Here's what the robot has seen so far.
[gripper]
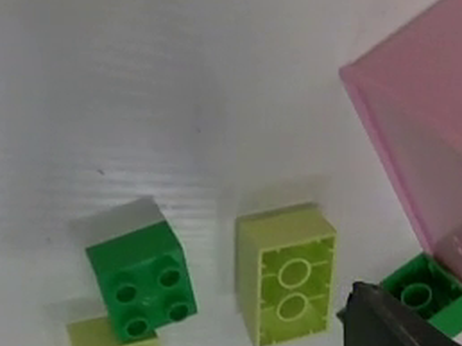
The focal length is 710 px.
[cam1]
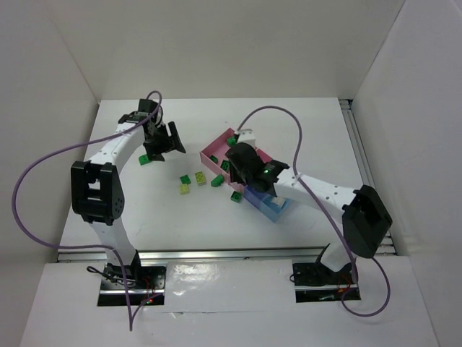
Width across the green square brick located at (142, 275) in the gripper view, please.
The green square brick located at (142, 275) in the gripper view: about 0.031 meters.
